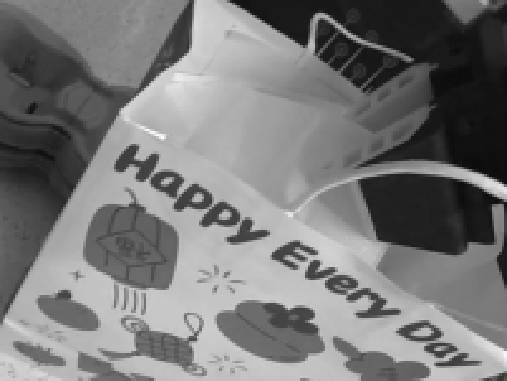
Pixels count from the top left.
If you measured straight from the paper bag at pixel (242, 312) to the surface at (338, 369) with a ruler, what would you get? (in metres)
0.064 m or so.
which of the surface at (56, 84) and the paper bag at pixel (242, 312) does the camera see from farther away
Farther: the surface at (56, 84)
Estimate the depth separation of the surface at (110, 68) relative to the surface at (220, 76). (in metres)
Around 0.324 m deeper.
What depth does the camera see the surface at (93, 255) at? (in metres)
Its depth is about 0.252 m.
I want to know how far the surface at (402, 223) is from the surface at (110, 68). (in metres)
approx 0.452 m
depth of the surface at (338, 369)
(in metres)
0.280 m, roughly.
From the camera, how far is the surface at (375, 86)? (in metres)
Around 0.700 m.
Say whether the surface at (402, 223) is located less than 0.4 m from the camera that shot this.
yes
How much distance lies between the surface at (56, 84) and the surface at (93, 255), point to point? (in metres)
~0.235 m
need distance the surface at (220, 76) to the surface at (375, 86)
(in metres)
Straight line: 0.479 m.
